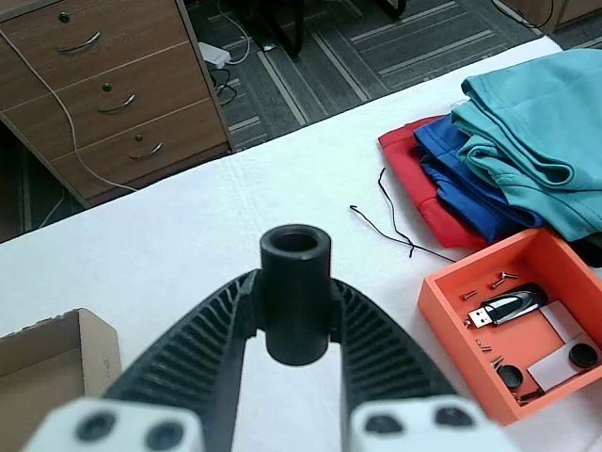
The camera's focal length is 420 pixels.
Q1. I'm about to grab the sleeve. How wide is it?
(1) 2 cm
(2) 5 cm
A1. (1) 2 cm

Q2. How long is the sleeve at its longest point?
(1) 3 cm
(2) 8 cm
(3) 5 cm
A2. (3) 5 cm

